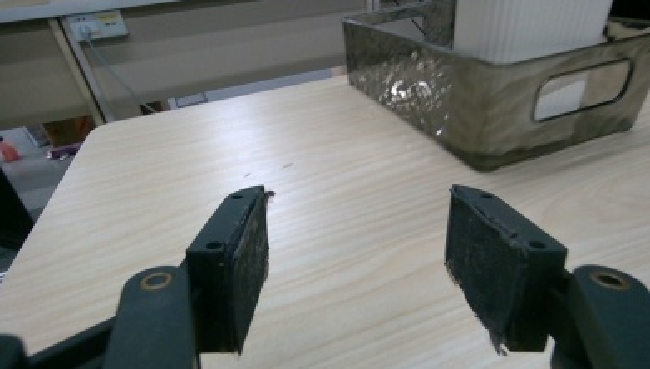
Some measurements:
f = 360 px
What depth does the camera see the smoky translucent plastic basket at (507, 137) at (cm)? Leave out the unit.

25.3

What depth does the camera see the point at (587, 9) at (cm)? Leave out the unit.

24.2

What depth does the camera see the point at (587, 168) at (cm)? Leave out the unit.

28.1

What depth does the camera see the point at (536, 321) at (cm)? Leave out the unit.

7.2

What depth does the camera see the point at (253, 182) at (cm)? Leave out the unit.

28.5

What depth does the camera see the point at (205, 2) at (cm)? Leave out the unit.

138.7

